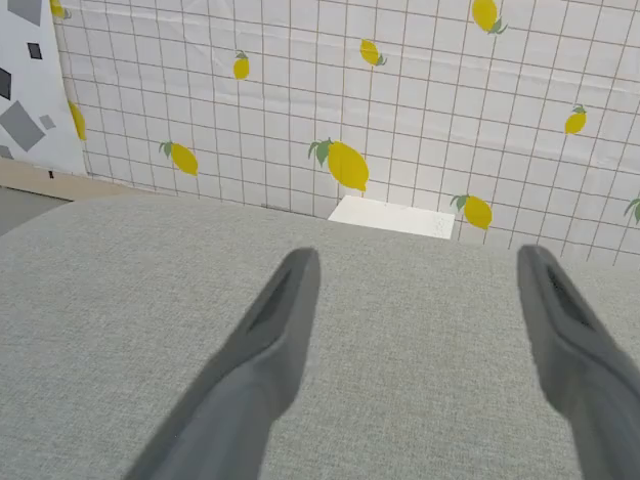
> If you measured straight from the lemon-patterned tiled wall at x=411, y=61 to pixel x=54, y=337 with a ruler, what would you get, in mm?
roughly 645 mm
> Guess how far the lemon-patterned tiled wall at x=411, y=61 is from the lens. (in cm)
Somewhere near 77.5 cm.
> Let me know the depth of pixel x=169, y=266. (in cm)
Its depth is about 36.2 cm.
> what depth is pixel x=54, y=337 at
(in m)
It's 0.303 m away.
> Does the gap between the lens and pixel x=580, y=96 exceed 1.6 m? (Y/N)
N
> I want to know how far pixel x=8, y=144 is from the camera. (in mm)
About 1105 mm from the camera.
